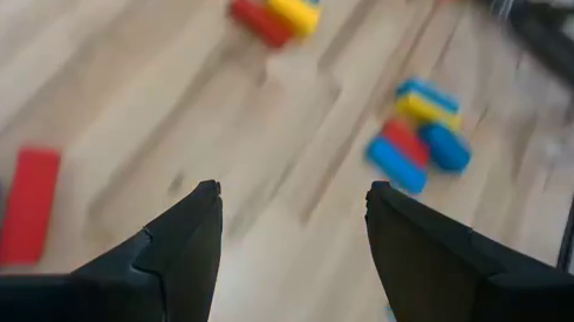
<question>What is the real-world size of the red block seen at column 38, row 166 at its longest?</question>
<answer>I'd say 8.9 centimeters.</answer>
